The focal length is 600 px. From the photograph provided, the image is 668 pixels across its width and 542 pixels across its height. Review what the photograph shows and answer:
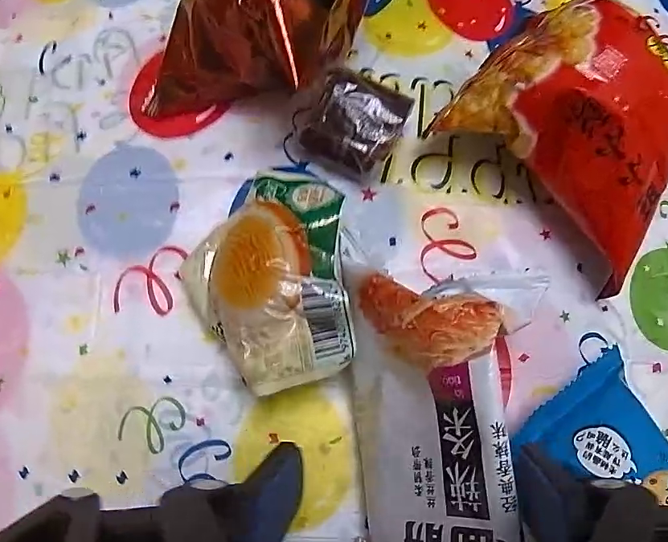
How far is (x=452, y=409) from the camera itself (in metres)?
0.140

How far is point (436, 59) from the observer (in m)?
0.238

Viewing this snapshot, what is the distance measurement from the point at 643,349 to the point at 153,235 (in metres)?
0.179

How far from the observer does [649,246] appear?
214mm

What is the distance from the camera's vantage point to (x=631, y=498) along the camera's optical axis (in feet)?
0.284

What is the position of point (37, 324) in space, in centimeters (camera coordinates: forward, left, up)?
(18.4, 10.0, -1.6)

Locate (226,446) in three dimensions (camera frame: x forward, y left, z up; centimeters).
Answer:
(17.6, 3.4, -5.3)

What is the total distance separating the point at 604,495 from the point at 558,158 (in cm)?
12.2

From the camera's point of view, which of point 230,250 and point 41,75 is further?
point 41,75

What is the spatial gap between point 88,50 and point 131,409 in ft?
0.487

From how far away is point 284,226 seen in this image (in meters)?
0.168

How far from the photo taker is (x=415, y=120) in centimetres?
22.5

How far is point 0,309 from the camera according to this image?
0.185 meters

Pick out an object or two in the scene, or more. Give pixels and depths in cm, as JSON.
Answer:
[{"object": "white noodle packet", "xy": [440, 460], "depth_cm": 14.2}, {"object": "worktop", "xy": [14, 227], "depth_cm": 19.5}]

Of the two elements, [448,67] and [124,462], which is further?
[448,67]

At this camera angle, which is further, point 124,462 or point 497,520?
point 124,462

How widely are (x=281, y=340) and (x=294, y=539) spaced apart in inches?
2.40

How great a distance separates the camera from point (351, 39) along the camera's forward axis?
19.9cm
